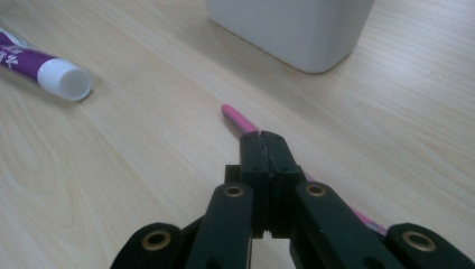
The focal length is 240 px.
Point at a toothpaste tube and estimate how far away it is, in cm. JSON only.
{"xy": [62, 79], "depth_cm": 18.2}
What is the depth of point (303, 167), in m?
0.16
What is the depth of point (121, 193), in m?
0.16
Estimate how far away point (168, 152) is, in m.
0.17
